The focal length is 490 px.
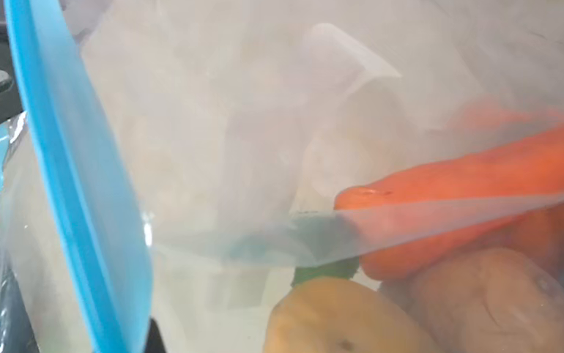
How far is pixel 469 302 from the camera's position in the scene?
247 millimetres

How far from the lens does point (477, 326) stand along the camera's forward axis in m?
0.243

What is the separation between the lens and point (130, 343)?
79mm

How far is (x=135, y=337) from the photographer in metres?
0.081
